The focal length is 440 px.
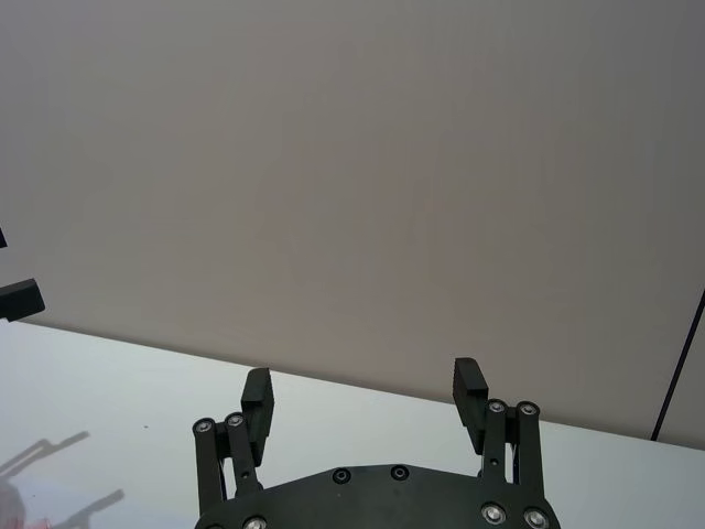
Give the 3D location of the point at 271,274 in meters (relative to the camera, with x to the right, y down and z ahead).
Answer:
(-0.082, 0.010, 0.438)

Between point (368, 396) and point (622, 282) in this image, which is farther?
point (368, 396)

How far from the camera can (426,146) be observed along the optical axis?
0.342 m

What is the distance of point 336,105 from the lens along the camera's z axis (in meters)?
0.352

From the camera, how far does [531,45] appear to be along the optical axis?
294 millimetres

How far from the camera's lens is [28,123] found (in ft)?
1.525

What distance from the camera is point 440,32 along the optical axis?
30.9cm

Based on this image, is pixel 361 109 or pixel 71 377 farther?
pixel 71 377

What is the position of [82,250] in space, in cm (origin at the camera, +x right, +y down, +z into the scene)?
(-32.3, -1.7, 51.4)

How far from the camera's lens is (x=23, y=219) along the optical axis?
0.525 m

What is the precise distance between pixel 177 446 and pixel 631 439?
1.300ft

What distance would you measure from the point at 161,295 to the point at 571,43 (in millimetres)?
462

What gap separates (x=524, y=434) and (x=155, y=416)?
37.3 cm

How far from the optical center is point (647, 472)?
34.7 centimetres

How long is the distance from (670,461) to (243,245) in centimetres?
42.2

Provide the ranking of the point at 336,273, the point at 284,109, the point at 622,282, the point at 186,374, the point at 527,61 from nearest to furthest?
the point at 527,61 < the point at 622,282 < the point at 284,109 < the point at 336,273 < the point at 186,374

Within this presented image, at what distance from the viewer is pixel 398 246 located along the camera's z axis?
1.254 feet

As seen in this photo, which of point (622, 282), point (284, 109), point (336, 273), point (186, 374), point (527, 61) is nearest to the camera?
point (527, 61)

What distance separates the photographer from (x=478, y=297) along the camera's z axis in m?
0.376

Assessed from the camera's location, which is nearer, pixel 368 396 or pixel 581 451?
pixel 581 451

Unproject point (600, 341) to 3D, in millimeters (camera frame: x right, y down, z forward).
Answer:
(205, 63, 356)

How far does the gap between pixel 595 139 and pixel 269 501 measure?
0.314 m

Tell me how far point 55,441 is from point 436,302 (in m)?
0.356
